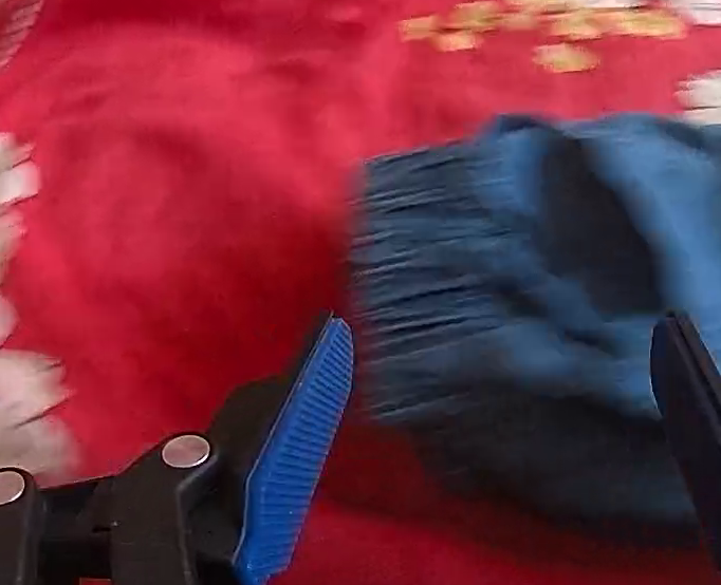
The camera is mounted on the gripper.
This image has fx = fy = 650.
- From this vantage point, how far off is the surface at (x=186, y=476)?
(A) 7.8 centimetres
(B) 4.9 centimetres
(C) 3.0 centimetres
- (A)
- From this vantage point, how far off is the surface at (x=124, y=456)?
(A) 39.3 centimetres
(B) 18.0 centimetres
- (B)
- From this vantage point, how far off is the surface at (x=60, y=181)?
(A) 25.3 centimetres
(B) 16.4 centimetres
- (A)
- From this vantage point, how far off is the surface at (x=605, y=485)?
(A) 7.4 centimetres
(B) 34.6 centimetres
(C) 16.1 centimetres
- (C)
- From this vantage point, how far off is the surface at (x=277, y=70)?
(A) 20.3 centimetres
(B) 30.2 centimetres
- (B)
- From this vantage point, how far off is the surface at (x=255, y=545)?
(A) 4.5 centimetres
(B) 7.5 centimetres
- (B)
- Work out how far the surface at (x=566, y=281) is from the camera's viewpoint.
(A) 49.1 centimetres
(B) 18.0 centimetres
(C) 29.7 centimetres
(D) 10.9 centimetres
- (B)
